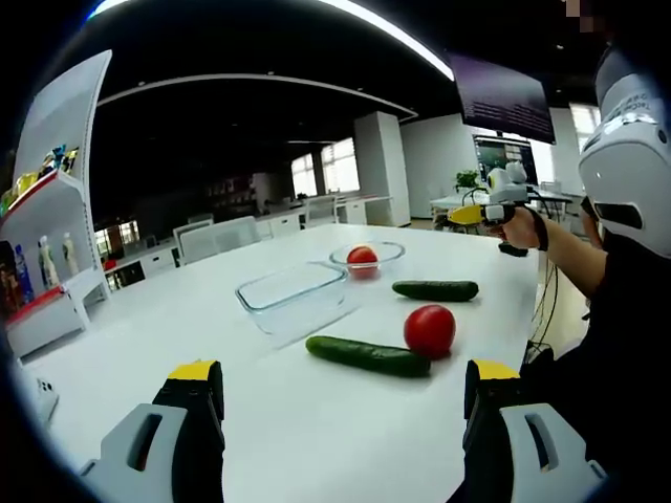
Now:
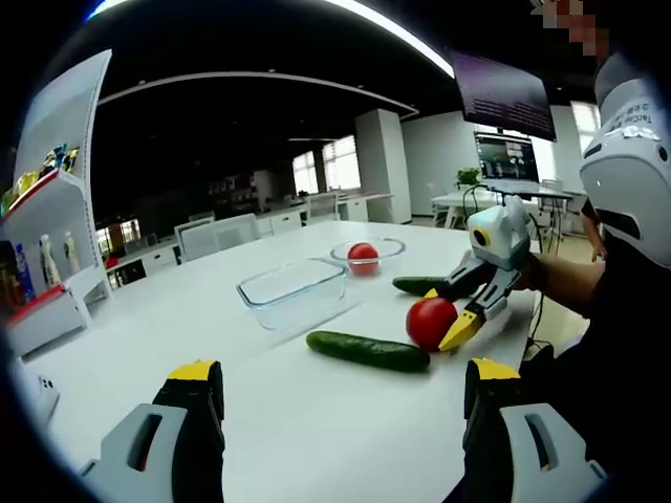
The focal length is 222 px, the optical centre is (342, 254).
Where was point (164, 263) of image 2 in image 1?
[162, 265]
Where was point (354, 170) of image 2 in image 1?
[353, 172]
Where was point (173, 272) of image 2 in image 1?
[172, 275]
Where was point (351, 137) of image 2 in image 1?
[350, 140]
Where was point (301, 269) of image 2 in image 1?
[300, 273]
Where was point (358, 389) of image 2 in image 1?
[358, 394]
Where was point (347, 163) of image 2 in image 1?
[346, 166]
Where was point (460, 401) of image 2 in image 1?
[460, 402]
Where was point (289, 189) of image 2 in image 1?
[288, 191]
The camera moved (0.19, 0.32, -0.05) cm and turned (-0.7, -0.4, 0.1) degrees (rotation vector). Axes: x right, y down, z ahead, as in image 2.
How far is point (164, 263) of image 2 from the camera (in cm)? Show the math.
Same point in image 1: (162, 265)
Lens distortion: too large to triangulate
Depth ≈ 173.2 cm
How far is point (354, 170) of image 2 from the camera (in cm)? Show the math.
Same point in image 1: (353, 172)
Lens distortion: small
With the camera's turn undone = (353, 172) rotated by (0.7, 0.4, -0.1) degrees = (354, 169)
Disparity in y = 169 - 170 = -1 px, too small to triangulate
Depth ≈ 481.8 cm
